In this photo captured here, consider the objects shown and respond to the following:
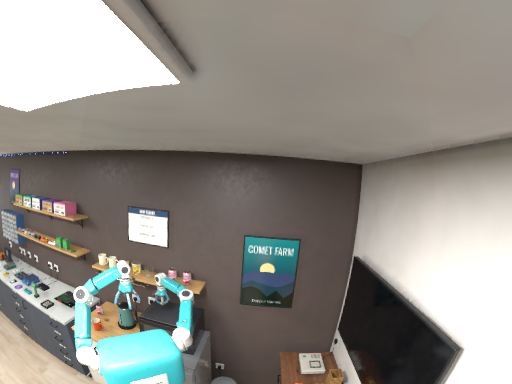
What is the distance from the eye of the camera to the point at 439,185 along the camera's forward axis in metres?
0.75

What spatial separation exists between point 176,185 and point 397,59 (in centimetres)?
174.9

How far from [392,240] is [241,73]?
1.20m

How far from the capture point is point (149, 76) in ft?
1.11

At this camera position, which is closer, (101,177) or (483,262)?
(483,262)

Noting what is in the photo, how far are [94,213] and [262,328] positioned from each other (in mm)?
1932

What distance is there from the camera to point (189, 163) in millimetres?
1761

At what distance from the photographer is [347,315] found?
1416 mm

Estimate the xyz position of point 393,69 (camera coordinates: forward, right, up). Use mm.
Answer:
(294, 230, 205)

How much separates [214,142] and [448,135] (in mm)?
1146

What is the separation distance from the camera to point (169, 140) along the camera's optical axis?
4.143 ft

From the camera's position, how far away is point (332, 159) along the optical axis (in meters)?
1.61

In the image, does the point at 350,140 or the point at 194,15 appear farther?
the point at 350,140

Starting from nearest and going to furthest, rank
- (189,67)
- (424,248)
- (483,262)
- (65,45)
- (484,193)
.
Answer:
(65,45) < (189,67) < (483,262) < (484,193) < (424,248)

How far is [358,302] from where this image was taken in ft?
4.22

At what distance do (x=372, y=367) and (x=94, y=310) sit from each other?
7.837ft

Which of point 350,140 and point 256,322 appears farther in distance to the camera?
point 256,322

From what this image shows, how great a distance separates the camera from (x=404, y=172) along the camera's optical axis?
1.06 meters

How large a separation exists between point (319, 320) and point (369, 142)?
5.302 feet

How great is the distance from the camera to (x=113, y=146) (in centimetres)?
156.9

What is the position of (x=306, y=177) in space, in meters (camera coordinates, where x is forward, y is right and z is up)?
(1.711, 0.386, 0.111)

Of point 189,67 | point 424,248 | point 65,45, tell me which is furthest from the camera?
point 424,248

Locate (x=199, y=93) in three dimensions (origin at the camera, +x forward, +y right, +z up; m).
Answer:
(0.514, -0.139, 0.243)
